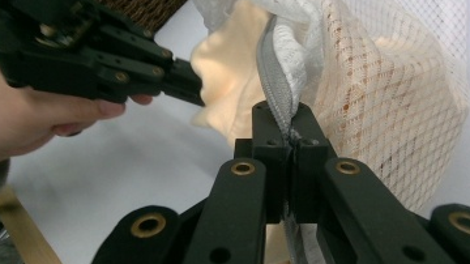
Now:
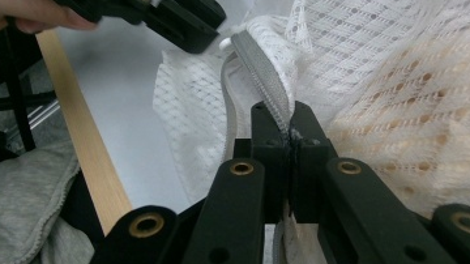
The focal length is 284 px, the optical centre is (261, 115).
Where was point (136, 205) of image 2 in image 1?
[60, 254]
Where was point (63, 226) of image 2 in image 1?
out of view
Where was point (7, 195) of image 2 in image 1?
out of view
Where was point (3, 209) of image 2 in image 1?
out of view
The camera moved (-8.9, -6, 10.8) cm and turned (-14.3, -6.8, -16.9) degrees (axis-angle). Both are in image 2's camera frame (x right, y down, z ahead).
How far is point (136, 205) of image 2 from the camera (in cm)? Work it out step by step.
In image 1: (60, 254)
Lens distortion: small
Without the rotation = (60, 254) rotated by (14.3, 6.8, 16.9) degrees = (99, 119)
Shift in y = 119 - 205 = -86 px
Pixels from centre = 119 - 115 = 4 px
Depth = (focal length × move down - pixels from centre × move ahead) / shift = (284 × (-6) - 4 × 10.8) / (-86) = (-1704 - 43.2) / (-86) = -1747.2 / (-86) = 20.3 cm
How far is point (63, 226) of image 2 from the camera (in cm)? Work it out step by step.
In image 1: out of view, so can't triangulate
Depth by eye ≈ 24.7 cm
